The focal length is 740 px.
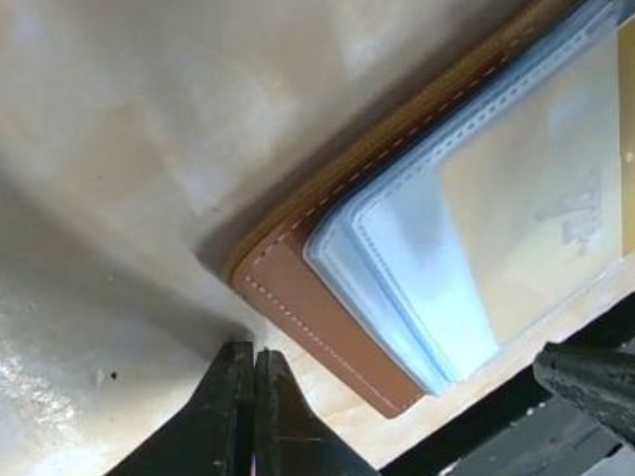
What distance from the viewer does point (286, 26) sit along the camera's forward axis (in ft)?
0.336

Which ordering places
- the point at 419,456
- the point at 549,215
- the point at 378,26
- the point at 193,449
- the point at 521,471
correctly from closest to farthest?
the point at 193,449, the point at 378,26, the point at 549,215, the point at 419,456, the point at 521,471

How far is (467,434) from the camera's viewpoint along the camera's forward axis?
0.268 metres

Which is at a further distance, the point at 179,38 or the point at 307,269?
the point at 307,269

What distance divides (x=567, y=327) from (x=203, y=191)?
163mm

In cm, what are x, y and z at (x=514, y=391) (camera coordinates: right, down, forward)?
(7.0, 5.5, 26.7)

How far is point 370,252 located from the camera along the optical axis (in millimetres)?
131

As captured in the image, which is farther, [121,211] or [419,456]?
[419,456]

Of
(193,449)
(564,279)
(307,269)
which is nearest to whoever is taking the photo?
(193,449)

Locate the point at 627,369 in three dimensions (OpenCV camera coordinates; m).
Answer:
(0.049, 0.021, 0.120)

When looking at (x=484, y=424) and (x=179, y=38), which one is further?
(x=484, y=424)

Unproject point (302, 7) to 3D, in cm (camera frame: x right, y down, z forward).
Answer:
(-0.2, -3.1, 10.2)

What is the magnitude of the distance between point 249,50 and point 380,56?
0.078 ft

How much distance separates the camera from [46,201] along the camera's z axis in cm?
9.9

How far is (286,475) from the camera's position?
8.1 cm

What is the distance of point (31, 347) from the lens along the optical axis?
0.379 ft

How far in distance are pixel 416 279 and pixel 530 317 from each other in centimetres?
5.1

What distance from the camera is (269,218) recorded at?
12.6 cm

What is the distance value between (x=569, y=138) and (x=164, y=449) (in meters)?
0.095

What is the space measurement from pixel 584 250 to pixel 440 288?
4.5 cm

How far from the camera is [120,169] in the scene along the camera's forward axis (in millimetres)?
102

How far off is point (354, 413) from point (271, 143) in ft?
0.344

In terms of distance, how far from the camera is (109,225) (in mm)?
108
